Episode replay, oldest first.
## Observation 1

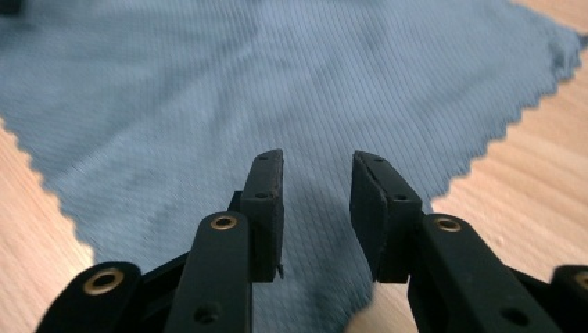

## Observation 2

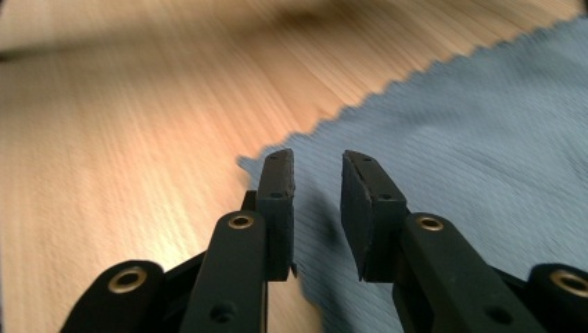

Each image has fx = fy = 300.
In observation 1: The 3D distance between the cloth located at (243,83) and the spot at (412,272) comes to 11.1 cm.
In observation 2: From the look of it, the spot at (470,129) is 13.5 cm from the camera.
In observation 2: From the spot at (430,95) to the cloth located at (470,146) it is 3.2 cm.
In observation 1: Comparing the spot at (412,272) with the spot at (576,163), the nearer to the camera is the spot at (412,272).
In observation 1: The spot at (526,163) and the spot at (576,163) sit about 2.1 cm from each other.
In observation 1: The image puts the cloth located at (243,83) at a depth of 14.5 cm.
